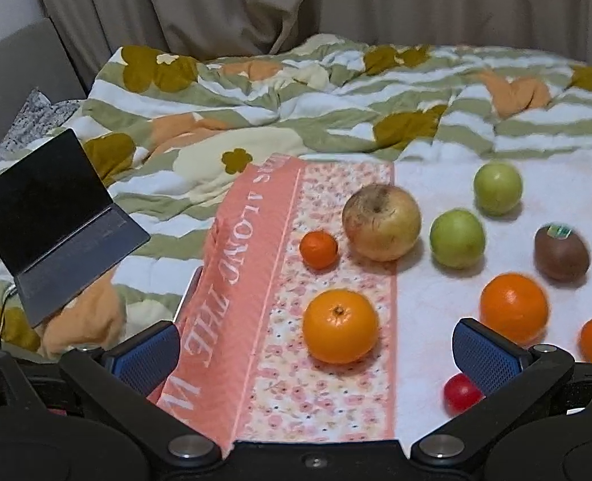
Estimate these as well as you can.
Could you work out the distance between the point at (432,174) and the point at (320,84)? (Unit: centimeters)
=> Roughly 76.9 cm
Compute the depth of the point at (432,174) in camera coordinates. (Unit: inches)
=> Roughly 19.2 in
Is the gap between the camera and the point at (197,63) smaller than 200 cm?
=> Yep
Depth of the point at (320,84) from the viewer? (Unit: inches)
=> Roughly 45.6 in
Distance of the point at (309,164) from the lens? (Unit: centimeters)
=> Roughly 53.6 cm
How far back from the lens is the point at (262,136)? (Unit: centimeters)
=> Roughly 91.9 cm
